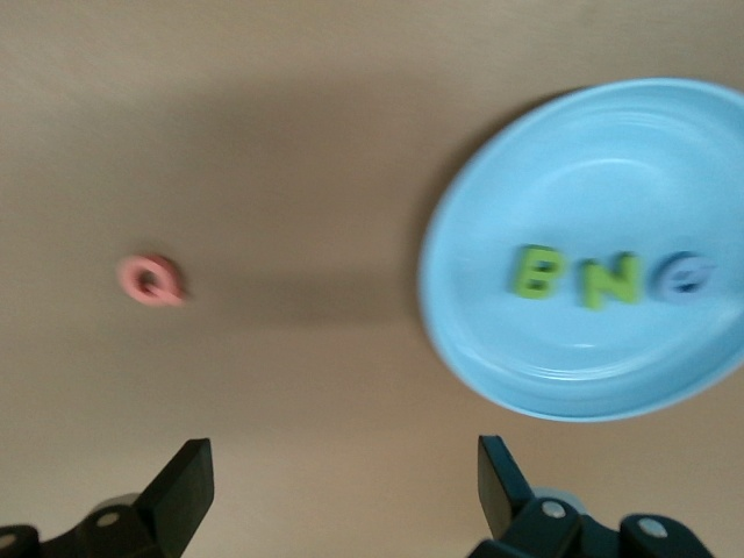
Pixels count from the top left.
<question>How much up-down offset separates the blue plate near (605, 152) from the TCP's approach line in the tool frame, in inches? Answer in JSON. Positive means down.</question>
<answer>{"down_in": -5}</answer>
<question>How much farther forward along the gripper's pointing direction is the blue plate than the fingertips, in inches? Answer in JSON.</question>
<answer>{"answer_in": 3}</answer>
